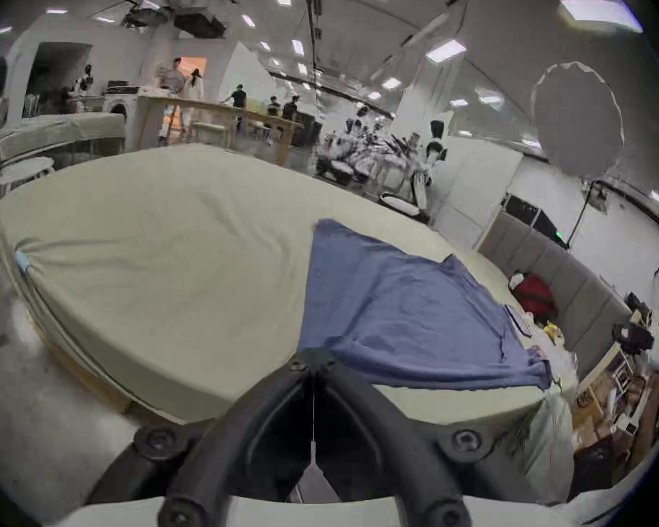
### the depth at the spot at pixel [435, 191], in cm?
The camera is 347.8cm from the spot at pixel [435, 191].

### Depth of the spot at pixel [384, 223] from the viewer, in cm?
Roughly 89.7cm from the viewpoint.

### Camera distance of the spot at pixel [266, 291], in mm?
Around 295mm.

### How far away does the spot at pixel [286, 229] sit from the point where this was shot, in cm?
It's roughly 48.0cm from the lens.

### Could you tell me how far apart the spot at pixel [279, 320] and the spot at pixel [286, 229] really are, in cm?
Approximately 26.6cm.

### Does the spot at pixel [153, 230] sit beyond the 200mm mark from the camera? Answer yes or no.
yes

